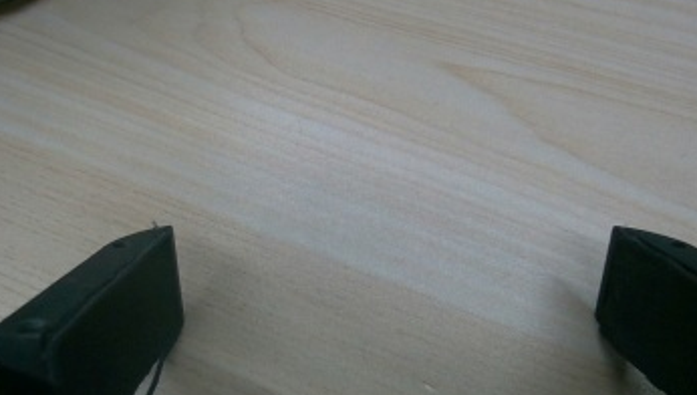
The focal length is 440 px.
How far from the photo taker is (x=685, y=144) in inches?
4.80

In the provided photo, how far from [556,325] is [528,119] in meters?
0.059

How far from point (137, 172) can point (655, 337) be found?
0.123 metres

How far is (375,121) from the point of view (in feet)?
0.415

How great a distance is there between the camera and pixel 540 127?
12.5 centimetres

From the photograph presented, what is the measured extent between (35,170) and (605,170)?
0.509 ft

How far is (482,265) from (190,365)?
2.79 inches

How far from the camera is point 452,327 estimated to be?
0.322 ft

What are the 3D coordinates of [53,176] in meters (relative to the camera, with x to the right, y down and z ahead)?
(-0.080, -0.006, 0.119)

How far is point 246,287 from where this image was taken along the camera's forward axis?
0.339ft

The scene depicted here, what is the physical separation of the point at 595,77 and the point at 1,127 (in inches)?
6.96

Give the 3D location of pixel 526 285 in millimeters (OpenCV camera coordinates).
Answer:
(42, 21, 103)

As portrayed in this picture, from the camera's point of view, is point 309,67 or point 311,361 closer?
point 311,361

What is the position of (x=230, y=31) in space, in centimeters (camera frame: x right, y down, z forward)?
(-3.9, -5.4, 14.5)

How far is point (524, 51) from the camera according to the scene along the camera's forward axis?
139 millimetres

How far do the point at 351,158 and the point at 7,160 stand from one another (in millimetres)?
96

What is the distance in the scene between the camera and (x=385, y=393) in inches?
3.60

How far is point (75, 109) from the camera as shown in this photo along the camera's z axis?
0.130m

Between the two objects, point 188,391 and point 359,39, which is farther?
point 359,39

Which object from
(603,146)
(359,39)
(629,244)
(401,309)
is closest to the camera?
(629,244)

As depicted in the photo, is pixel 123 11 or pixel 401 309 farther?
pixel 123 11

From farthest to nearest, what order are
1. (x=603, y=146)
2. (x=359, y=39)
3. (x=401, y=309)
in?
(x=359, y=39) > (x=603, y=146) > (x=401, y=309)

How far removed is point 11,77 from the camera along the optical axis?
136 millimetres
